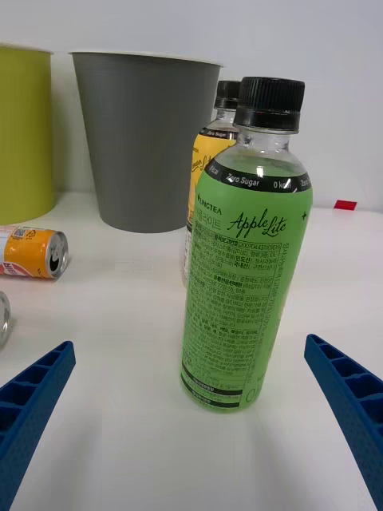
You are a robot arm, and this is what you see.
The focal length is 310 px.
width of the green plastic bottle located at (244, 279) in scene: 5.9 cm
